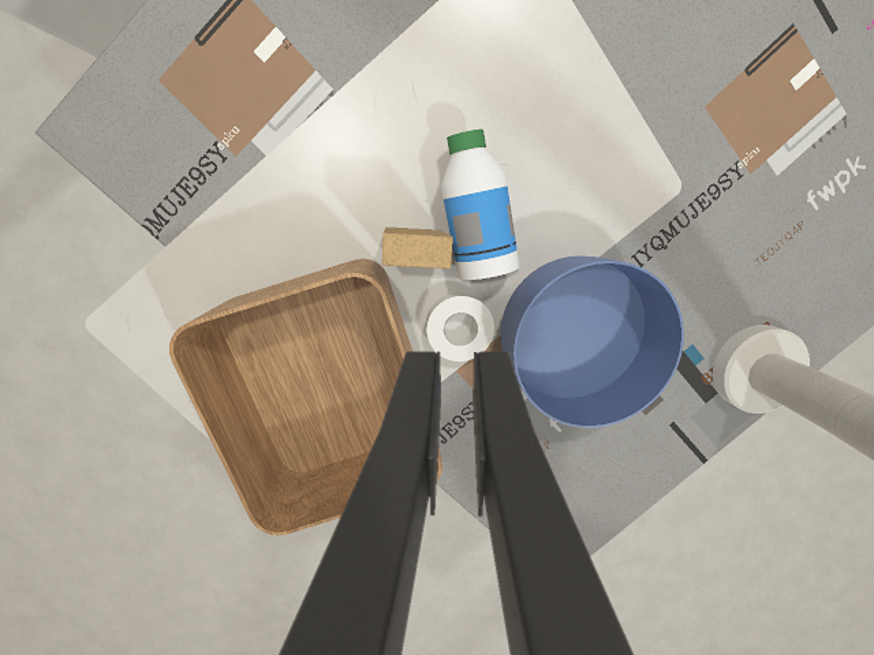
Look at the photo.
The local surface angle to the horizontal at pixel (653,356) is 88 degrees.
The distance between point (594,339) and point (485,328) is 11.3 cm.
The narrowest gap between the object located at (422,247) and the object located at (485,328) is 3.7 cm.
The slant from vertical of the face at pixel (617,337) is 90 degrees.
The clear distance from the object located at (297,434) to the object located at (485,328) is 1.8 cm.
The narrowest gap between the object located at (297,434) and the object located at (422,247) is 1.2 cm.
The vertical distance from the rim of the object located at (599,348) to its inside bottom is 5.6 cm.
